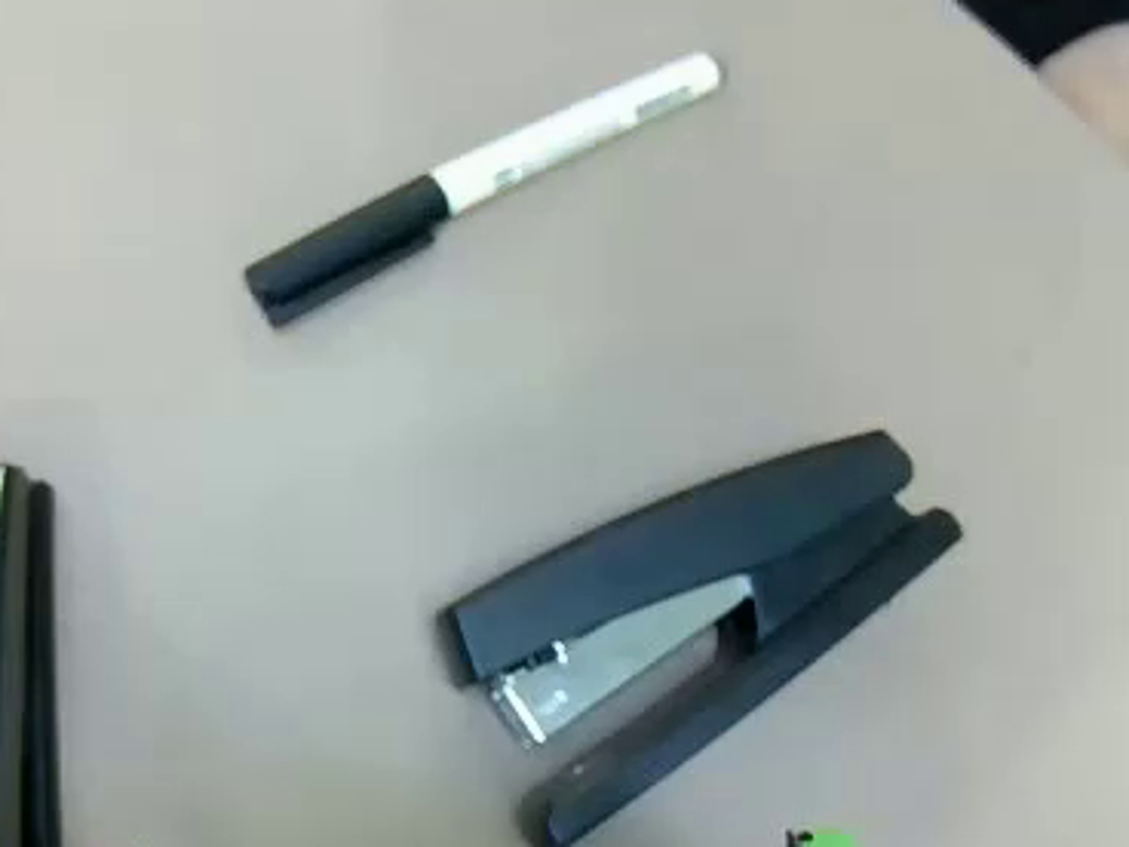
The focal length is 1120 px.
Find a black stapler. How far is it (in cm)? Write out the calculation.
Pixel: (777, 556)
Opposite edges: (633, 514), (759, 703)
Span in the image = √((759 - 633)² + (703 - 514)²) = 227 px
Physical span ≈ 4.9 cm
Distance from the camera = focal length · physical span / span in the image = 1120 · 4.9 / 227 = 24.2 cm
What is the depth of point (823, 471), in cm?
23.8
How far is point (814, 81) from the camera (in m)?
0.278
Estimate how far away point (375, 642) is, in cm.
24.8
